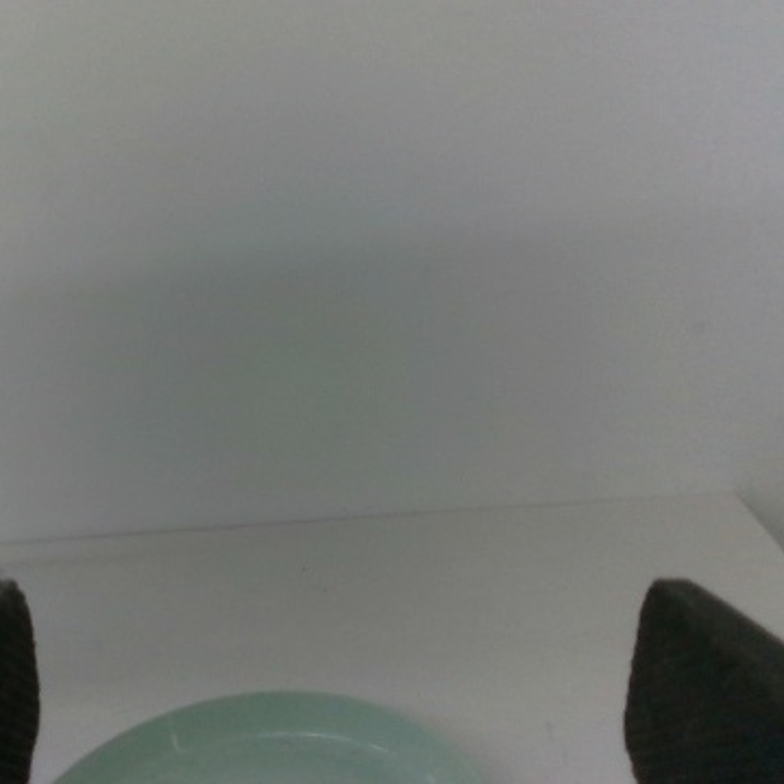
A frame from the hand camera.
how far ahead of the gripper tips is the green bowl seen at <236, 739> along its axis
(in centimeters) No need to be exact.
26 centimeters.
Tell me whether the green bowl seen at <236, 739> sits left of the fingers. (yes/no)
Yes.
